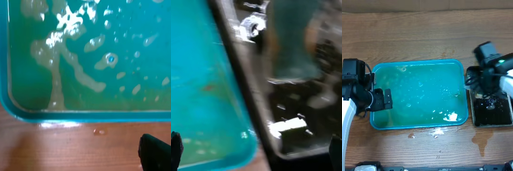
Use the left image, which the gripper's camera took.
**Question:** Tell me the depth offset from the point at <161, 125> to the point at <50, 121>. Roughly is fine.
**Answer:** about -8 cm

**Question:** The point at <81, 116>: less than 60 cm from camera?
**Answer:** yes

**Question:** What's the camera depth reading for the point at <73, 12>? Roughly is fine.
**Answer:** about 20 cm

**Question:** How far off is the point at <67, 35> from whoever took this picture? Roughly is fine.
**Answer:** about 21 cm

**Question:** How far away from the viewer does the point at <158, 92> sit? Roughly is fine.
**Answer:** about 29 cm

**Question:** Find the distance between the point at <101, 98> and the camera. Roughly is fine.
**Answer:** about 26 cm

